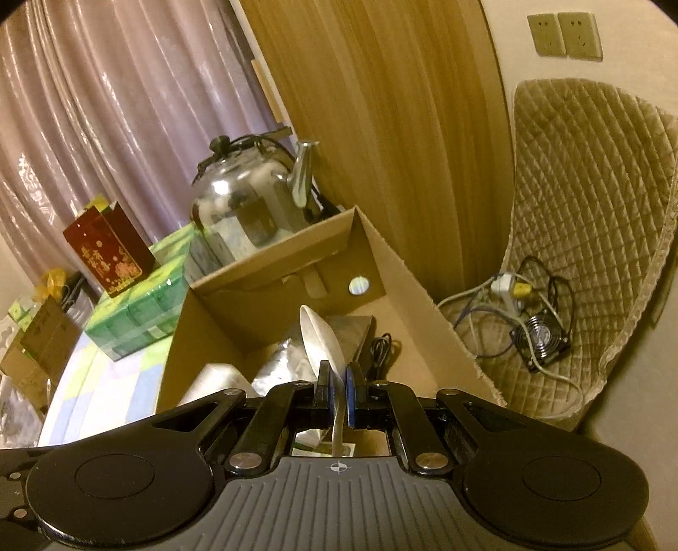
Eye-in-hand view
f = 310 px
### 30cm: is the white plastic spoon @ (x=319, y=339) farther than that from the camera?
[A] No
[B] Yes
A

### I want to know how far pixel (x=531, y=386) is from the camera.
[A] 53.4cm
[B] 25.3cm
A

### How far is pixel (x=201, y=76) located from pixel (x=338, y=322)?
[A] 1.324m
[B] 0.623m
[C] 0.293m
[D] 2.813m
A

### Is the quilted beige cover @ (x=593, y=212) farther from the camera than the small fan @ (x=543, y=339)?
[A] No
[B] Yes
A

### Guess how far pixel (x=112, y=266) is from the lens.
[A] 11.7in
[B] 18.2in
B

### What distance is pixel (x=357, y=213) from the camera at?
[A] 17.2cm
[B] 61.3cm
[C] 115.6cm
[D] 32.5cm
D

